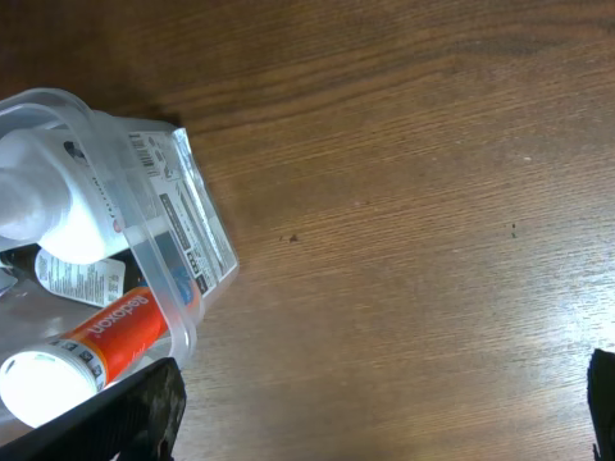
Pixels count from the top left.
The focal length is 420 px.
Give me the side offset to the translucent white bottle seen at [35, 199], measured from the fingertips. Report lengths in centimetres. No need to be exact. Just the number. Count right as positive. -13
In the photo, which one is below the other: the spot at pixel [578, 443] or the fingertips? the spot at pixel [578, 443]
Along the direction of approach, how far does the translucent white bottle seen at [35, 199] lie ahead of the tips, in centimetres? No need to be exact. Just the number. 8
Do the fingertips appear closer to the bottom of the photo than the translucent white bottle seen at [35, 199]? yes
